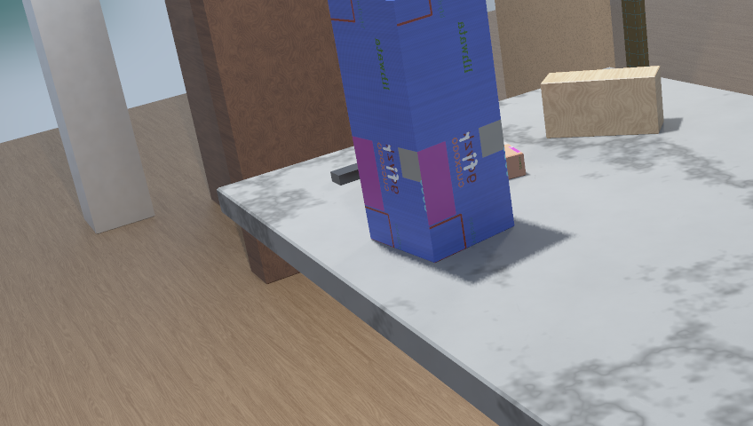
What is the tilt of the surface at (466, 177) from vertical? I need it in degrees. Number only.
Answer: 0
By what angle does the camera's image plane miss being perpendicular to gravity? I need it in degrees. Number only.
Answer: 69
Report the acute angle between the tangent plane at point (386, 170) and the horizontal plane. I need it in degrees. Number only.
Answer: 90
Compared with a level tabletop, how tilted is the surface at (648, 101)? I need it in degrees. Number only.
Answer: 90
